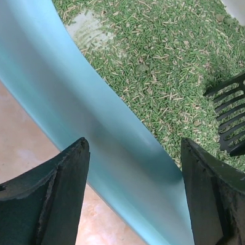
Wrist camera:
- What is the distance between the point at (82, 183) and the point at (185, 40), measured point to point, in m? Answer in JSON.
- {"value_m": 0.237}
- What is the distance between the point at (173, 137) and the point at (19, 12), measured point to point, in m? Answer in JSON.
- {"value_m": 0.218}
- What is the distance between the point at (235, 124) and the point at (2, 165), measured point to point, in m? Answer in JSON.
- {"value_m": 0.273}
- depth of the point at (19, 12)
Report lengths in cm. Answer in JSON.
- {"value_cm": 11.3}
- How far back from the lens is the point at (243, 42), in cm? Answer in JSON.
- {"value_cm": 33.6}
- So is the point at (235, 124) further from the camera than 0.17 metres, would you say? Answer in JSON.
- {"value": true}
